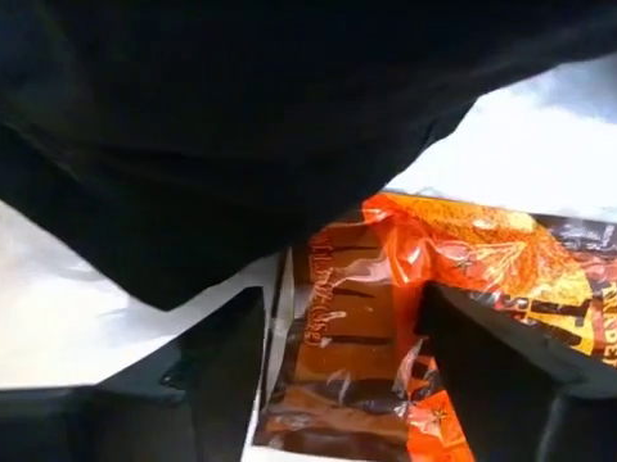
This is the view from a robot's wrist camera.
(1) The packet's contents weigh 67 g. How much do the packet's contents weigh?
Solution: 67 g.
(2) Along the viewing direction, how far away is the spot at [378, 154]? Use centimeters.
Solution: Approximately 9.4 cm
(3) Does the camera see the black cloth @ [215, 116] from a shorter distance than the brown-orange packets @ [489, 266]?
Solution: Yes
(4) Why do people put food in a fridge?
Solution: The cold slows spoilage and keeps food fresh for longer.
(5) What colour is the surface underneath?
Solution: White.
(6) Tell me if the spot at [550, 298] is beyond 6 cm from the camera.
Solution: Yes
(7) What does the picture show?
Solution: A gripper's dark fingers are at a shiny brown and orange packet on a white surface, with black fabric hanging above.
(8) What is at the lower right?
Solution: It is a shiny plastic packet with printing on it.
